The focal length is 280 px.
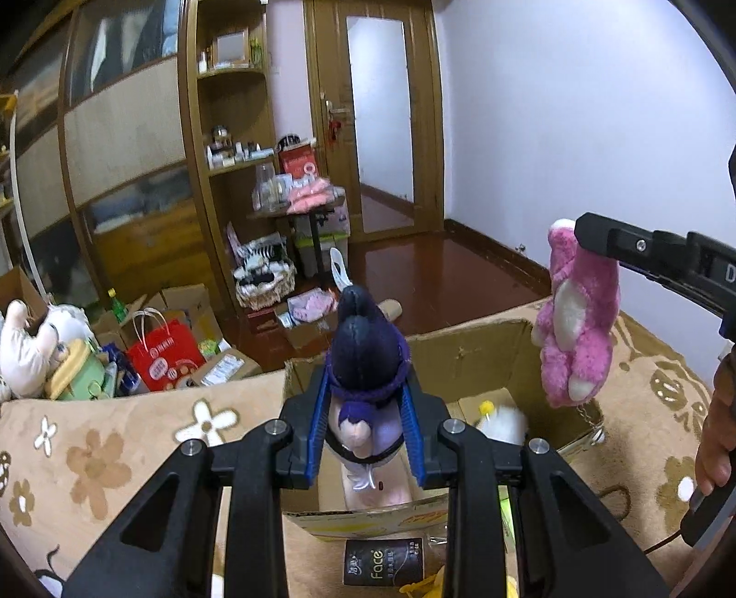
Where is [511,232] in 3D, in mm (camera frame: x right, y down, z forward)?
(892, -411, 1525)

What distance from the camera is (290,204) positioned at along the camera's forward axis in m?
1.02

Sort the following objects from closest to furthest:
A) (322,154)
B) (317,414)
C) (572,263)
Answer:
(317,414) < (572,263) < (322,154)

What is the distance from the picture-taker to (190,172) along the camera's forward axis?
901mm

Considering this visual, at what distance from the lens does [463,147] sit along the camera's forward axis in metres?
1.69

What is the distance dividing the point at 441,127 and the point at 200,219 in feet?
5.53

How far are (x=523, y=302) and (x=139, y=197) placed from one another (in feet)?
6.39

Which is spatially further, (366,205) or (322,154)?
(366,205)

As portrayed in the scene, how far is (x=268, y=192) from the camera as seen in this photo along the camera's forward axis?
1.09 metres

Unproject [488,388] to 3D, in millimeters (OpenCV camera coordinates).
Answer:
(150, 106, 308)

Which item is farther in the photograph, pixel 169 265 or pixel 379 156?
pixel 379 156

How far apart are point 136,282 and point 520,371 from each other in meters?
1.53

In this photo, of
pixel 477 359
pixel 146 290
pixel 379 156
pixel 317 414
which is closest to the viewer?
pixel 317 414

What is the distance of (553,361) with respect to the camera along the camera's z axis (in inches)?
5.32

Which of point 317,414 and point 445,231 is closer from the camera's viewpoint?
point 317,414

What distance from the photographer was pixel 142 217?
0.97m

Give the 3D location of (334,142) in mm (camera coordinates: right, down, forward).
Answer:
(-187, -987, 1574)

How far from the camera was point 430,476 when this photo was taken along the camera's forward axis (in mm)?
64

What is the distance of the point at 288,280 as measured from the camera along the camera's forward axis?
47.73 inches

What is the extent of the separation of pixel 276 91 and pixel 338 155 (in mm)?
586

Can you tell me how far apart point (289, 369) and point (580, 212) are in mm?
1425

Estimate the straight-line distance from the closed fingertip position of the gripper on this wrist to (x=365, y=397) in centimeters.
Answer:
3.4

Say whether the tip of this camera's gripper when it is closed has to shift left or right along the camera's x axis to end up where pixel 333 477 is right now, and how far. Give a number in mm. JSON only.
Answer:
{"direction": "left", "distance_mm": 31}

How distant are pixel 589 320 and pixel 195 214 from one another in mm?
1315

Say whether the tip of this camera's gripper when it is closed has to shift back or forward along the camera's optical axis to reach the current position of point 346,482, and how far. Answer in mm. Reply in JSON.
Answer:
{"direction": "forward", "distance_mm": 61}

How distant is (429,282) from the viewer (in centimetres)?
151.5

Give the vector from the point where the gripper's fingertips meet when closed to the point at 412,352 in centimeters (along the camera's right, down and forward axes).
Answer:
(4.5, 1.4, 12.9)
